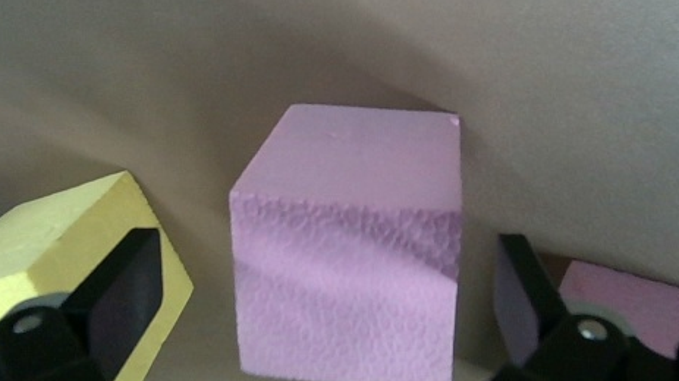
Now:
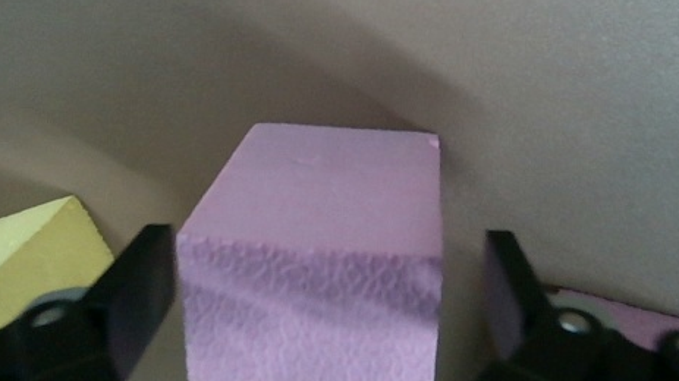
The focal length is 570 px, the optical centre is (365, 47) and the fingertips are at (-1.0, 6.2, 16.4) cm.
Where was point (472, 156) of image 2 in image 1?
[490, 134]
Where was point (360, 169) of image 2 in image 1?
[387, 141]
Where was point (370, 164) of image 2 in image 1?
[396, 138]
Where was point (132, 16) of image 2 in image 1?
[182, 8]
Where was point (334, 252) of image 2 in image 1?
[366, 207]
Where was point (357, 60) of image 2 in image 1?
[384, 47]
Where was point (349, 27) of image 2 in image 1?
[377, 16]
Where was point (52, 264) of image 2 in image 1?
[110, 229]
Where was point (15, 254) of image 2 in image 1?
[80, 218]
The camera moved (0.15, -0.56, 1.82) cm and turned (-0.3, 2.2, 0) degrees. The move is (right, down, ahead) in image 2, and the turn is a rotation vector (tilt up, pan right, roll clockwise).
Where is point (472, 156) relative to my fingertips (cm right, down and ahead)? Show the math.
Same point in image 1: (490, 134)
Lens distortion: small
Corrected for the turn = (490, 134) rotated by (0.3, -2.2, 0) degrees = (467, 130)
Parallax in y = 130 - 156 = -26 px
Pixels from centre = 130 - 47 = 83 px
Depth = (focal length × move down - pixels from centre × move ahead) / parallax = (570 × (-0.56) - 83 × 1.82) / (-26) = (-319.2 - 151.06) / (-26) = -470.26 / (-26) = 18.1 cm
Right of the camera = (x - centre x) × depth / focal length = (472 - 365) × 18.1 / 570 = 3.4 cm
Down from the camera = (y - centre y) × depth / focal length = (156 - 47) × 18.1 / 570 = 3.5 cm
Offset = (right, down, depth) - fingertips = (3.4, 3.5, 18.1) - (-1.0, 6.2, 16.4) = (4.4, -2.7, 1.7) cm
Between the fingers? no
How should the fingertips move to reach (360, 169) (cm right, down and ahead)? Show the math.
Same point in image 1: (387, 141)
Lens distortion: small
Corrected for the turn = (387, 141) rotated by (0.3, -2.2, 0) degrees = (365, 138)
Parallax in y = 138 - 169 = -31 px
Pixels from centre = 138 - 47 = 91 px
Depth = (focal length × move down - pixels from centre × move ahead) / parallax = (570 × (-0.56) - 91 × 1.82) / (-31) = (-319.2 - 165.62) / (-31) = -484.82 / (-31) = 15.6 cm
Right of the camera = (x - centre x) × depth / focal length = (360 - 365) × 15.6 / 570 = -0.1 cm
Down from the camera = (y - centre y) × depth / focal length = (169 - 47) × 15.6 / 570 = 3.3 cm
Offset = (right, down, depth) - fingertips = (-0.1, 3.3, 15.6) - (-1.0, 6.2, 16.4) = (0.9, -2.9, -0.8) cm
Between the fingers? no
